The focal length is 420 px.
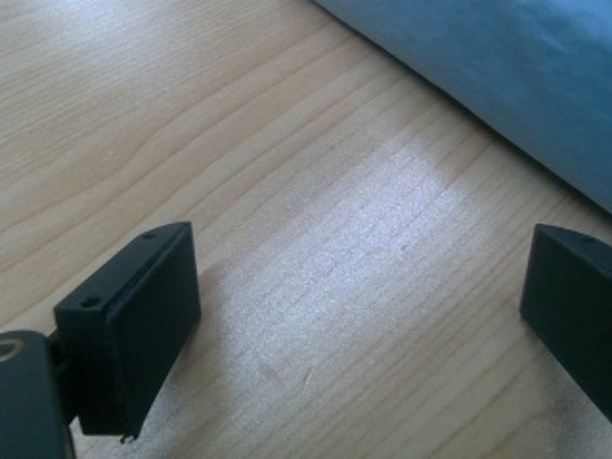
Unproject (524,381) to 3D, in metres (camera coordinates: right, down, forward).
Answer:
(0.050, 0.035, 0.093)

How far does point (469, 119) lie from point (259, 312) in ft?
0.29

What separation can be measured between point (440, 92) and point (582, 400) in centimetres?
9.6

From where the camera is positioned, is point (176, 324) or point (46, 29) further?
point (46, 29)

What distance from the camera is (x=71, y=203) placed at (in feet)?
0.40

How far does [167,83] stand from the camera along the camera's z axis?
0.14m

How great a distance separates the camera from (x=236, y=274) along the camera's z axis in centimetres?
10.8

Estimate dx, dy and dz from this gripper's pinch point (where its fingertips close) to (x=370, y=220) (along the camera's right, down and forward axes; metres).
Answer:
(0.003, -0.010, 0.001)

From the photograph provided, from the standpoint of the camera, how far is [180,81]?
0.14 m

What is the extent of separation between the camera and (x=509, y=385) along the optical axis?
0.09m

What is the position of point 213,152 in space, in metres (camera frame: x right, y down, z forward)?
(-0.028, -0.023, 0.127)

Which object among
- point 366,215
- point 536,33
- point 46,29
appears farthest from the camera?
point 46,29

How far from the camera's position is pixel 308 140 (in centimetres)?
12.8

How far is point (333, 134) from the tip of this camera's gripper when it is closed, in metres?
0.04

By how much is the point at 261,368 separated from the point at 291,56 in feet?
0.34

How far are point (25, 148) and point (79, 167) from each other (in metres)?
0.02

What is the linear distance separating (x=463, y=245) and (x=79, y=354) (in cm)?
9.0

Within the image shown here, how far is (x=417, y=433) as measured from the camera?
89 millimetres

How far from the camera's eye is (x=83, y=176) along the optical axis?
124 millimetres

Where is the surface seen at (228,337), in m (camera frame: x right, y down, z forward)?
(-0.019, 0.026, 0.101)

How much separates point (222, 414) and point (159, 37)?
0.13 meters

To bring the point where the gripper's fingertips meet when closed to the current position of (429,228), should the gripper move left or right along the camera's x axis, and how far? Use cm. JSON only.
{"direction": "right", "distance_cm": 1.9}

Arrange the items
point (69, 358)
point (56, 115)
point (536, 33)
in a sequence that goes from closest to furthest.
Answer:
point (69, 358), point (536, 33), point (56, 115)

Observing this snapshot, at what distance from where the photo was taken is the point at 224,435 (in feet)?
0.30

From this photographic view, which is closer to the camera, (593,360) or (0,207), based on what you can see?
(593,360)

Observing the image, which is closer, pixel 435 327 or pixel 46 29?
pixel 435 327

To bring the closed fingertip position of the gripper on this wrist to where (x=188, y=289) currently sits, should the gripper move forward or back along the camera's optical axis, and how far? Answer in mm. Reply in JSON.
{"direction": "back", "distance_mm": 27}
